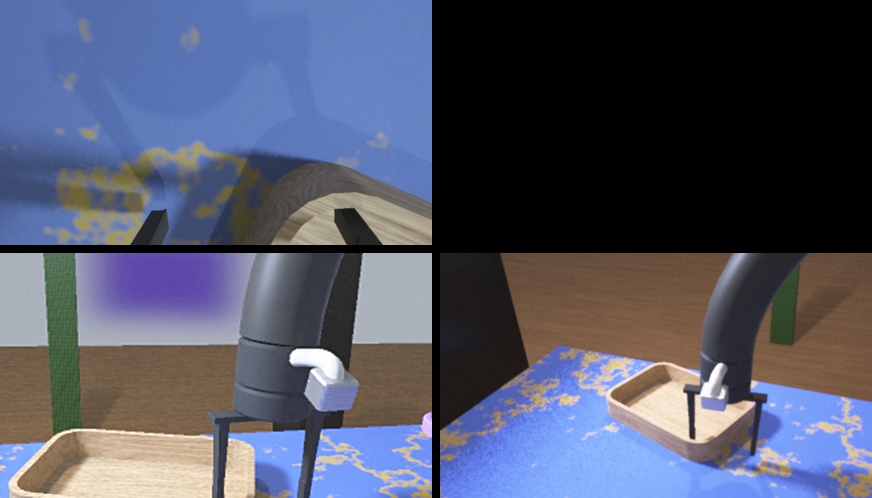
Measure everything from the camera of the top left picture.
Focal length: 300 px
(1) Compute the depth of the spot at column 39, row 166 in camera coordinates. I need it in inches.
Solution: 6.5
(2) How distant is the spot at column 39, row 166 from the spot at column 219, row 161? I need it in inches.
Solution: 3.7
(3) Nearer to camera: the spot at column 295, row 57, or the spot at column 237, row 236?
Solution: spot at column 295, row 57
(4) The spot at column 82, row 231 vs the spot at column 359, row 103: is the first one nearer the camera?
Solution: Nope
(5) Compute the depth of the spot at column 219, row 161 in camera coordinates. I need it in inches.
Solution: 6.2
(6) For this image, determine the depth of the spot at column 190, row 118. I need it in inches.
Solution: 6.1
